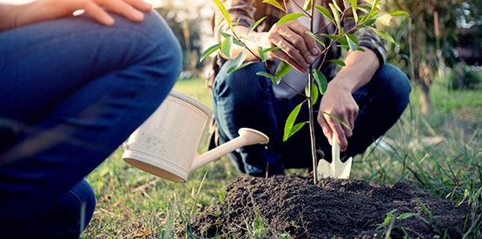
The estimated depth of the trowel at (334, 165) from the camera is 1.93 m.
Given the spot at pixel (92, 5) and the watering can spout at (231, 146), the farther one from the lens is the watering can spout at (231, 146).
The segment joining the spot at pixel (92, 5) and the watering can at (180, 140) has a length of 0.53 m.
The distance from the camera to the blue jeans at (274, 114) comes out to 2.14 m.
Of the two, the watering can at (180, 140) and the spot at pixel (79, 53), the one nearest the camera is the spot at pixel (79, 53).
